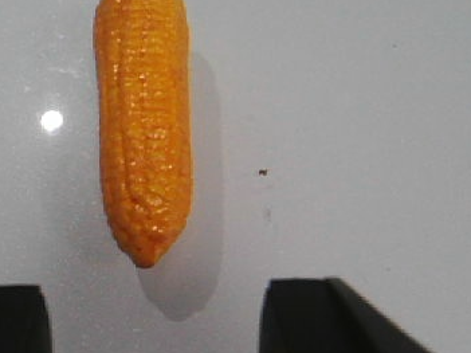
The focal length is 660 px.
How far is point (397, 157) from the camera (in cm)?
29.7
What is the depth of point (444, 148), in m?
0.296
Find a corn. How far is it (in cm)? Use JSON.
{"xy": [138, 27], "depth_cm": 29.0}
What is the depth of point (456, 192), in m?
0.287
